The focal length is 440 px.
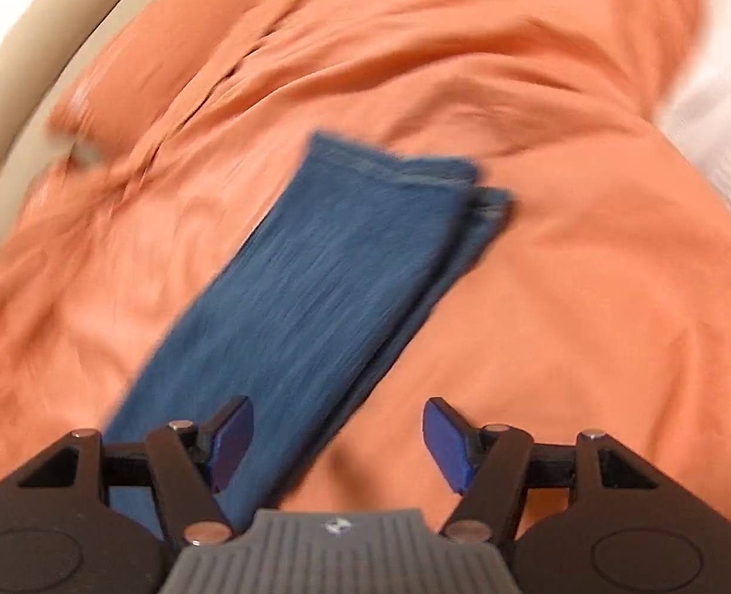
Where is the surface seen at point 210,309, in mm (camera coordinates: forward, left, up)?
(338, 123, -10)

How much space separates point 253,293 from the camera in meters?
0.31

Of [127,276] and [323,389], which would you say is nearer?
[323,389]

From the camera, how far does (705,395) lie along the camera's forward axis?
11.1 cm

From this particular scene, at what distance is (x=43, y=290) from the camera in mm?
793

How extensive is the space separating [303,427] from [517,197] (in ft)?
0.52

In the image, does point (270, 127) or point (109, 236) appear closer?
point (270, 127)

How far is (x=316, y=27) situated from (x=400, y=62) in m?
0.32

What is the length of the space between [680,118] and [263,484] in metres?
0.29

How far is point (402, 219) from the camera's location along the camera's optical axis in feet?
0.82

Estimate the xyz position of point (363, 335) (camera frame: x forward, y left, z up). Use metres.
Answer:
(0.223, 0.001, -0.019)

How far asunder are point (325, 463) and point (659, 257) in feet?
0.56

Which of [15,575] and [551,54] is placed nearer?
[15,575]

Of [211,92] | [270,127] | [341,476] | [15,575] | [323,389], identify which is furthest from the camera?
[211,92]

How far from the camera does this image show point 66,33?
917 mm

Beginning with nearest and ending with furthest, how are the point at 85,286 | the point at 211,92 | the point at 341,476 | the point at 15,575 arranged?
the point at 15,575 → the point at 341,476 → the point at 85,286 → the point at 211,92

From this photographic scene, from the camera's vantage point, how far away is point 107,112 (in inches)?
34.77

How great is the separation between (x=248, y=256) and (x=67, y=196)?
0.77 m

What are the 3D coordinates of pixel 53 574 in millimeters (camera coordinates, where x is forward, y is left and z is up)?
(38, 40, -36)

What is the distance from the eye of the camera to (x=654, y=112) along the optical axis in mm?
197

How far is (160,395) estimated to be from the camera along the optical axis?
0.32 m

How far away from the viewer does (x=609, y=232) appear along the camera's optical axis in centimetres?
16.2

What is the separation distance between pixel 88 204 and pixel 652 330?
1.00 metres
